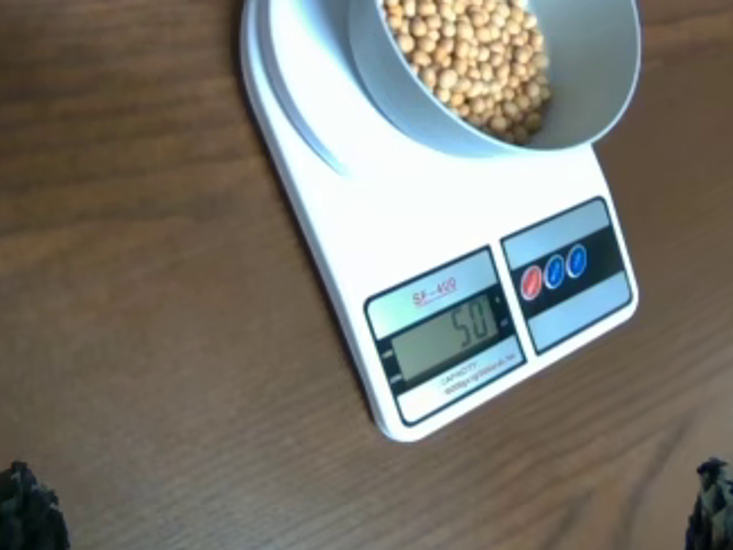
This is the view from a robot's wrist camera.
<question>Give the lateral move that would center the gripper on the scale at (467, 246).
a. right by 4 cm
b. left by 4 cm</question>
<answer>a</answer>
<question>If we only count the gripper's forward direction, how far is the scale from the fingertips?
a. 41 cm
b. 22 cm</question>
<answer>b</answer>
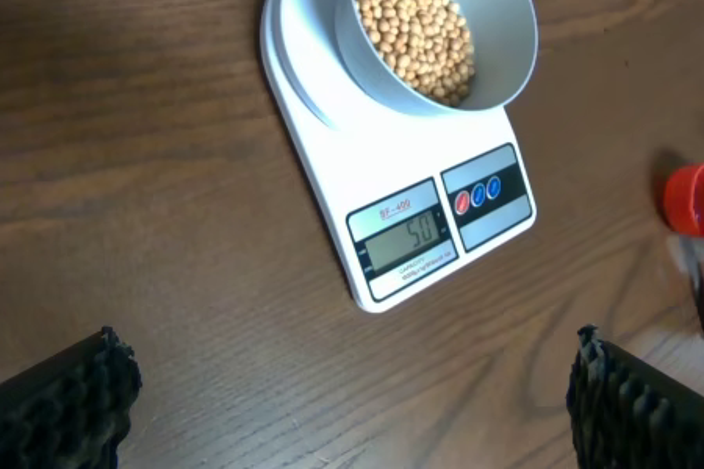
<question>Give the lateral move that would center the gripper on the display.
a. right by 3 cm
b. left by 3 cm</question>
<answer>a</answer>
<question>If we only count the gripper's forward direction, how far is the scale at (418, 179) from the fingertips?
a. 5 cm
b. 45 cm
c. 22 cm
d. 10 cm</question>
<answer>c</answer>
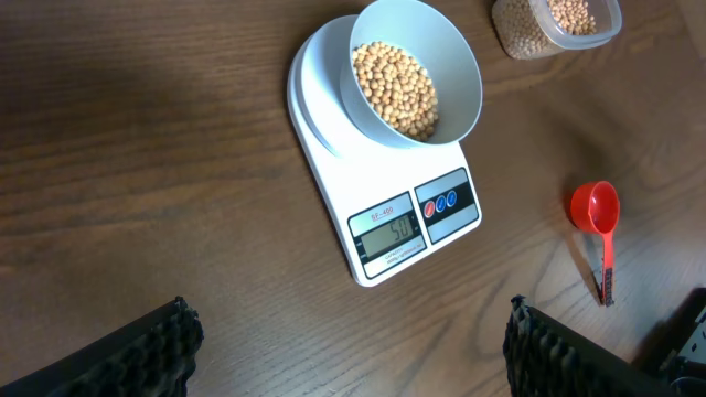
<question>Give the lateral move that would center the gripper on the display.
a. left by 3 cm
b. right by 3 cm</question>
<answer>b</answer>
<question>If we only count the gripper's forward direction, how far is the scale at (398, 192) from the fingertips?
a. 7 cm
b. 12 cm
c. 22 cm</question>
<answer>c</answer>
